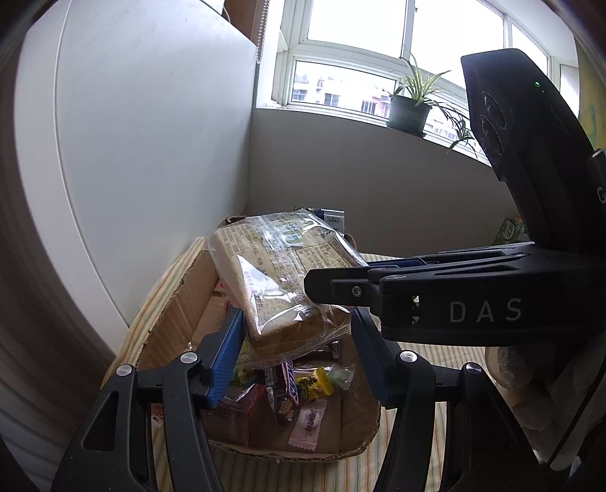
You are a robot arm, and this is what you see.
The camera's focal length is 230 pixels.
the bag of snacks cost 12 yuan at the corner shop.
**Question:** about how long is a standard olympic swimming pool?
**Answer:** an olympic swimming pool is 50 meters long.

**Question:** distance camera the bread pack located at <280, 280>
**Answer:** 126 mm

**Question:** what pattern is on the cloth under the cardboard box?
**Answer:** striped

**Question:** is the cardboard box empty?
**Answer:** no

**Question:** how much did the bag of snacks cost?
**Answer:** the bag of snacks cost 12 yuan.

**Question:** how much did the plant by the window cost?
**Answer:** i can't tell what the plant cost from the photo.

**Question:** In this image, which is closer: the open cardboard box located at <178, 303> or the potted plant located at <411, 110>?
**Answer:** the open cardboard box

